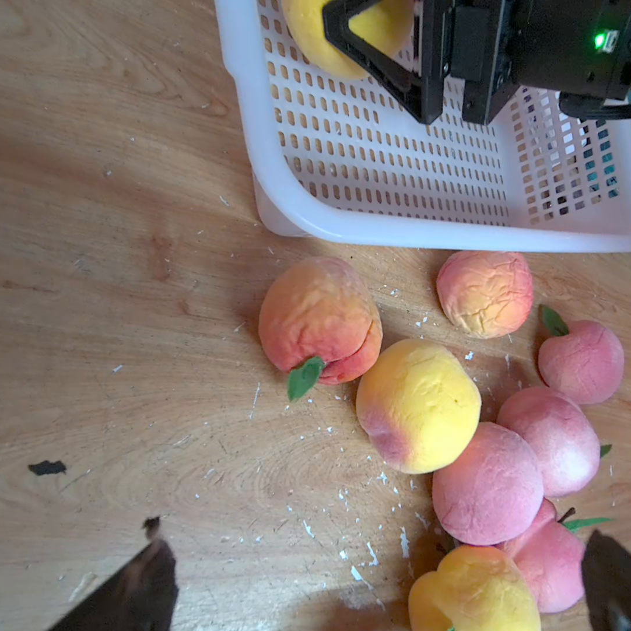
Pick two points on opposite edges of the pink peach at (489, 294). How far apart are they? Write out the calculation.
Real size: about 6.9 cm
Edges: (438, 294), (532, 294)
Size in pixels = 532 - 438 = 94 px
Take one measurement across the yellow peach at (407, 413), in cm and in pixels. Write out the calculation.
Real size: about 7.0 cm
Edges: (371, 439), (465, 373)
Size in pixels = sqrt((465 - 371)^2 + (439 - 373)^2) = 115 px
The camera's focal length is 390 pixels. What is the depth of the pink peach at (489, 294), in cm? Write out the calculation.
Distance from the camera = focal length * real size / size in pixels = 390 * 6.9 / 94 = 28.6 cm
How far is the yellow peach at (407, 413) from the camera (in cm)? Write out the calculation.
Distance from the camera = focal length * real size / size in pixels = 390 * 7.0 / 115 = 23.7 cm
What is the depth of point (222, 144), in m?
0.251
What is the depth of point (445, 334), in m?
0.337
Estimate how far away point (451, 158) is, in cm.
36.2
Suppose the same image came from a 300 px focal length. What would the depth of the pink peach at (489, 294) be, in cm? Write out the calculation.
Distance from the camera = focal length * real size / size in pixels = 300 * 6.9 / 94 = 22.0 cm
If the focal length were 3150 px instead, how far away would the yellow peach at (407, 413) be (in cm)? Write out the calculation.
Distance from the camera = focal length * real size / size in pixels = 3150 * 7.0 / 115 = 191.7 cm
